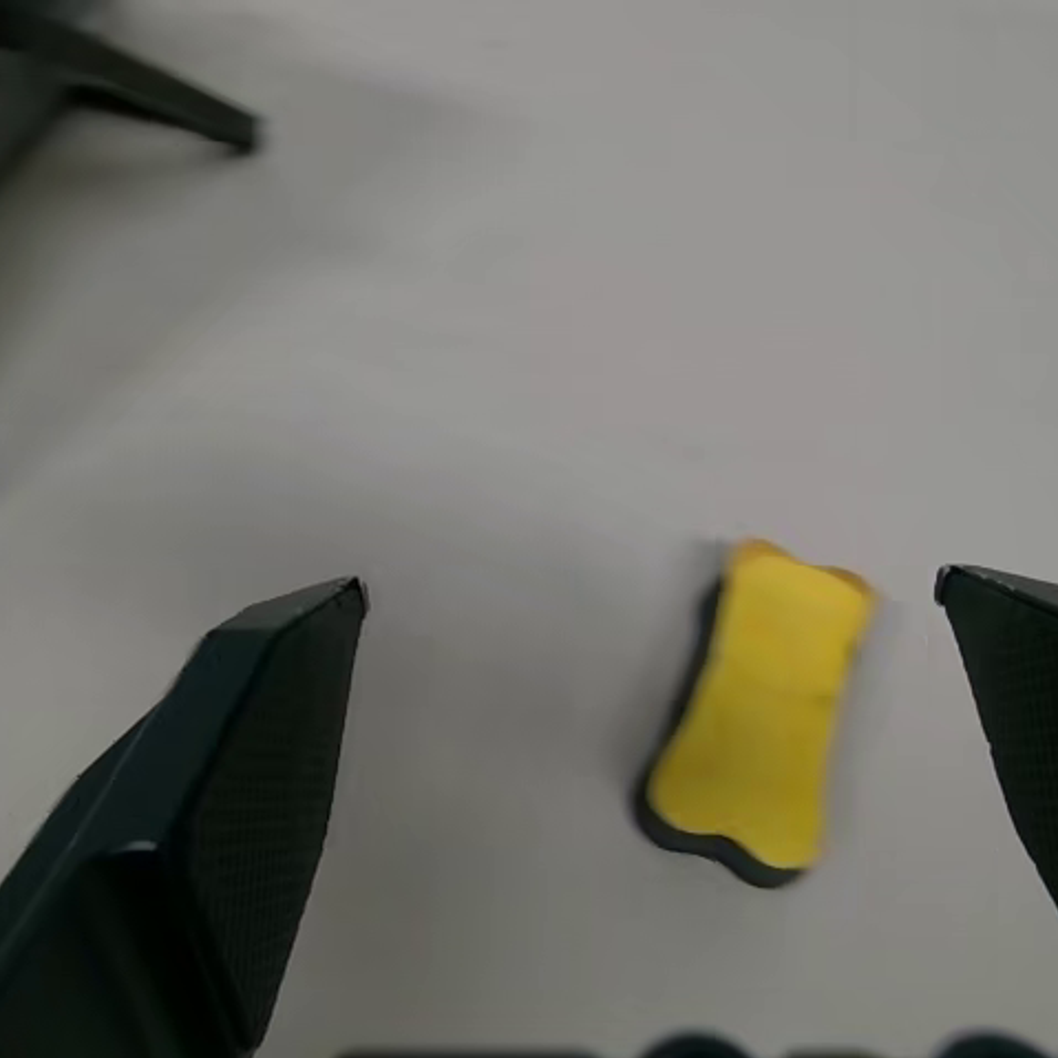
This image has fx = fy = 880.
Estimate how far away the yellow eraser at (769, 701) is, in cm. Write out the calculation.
Real size ≈ 7.1 cm
Edges: (711, 860), (820, 565)
Size in the image = √((820 − 711)² + (860 − 565)²) = 314 px
Distance from the camera = focal length × real size ÷ size in the image = 880 × 7.1 ÷ 314 = 19.9 cm
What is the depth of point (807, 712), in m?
0.19
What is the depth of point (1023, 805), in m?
0.09
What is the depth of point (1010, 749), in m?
0.09
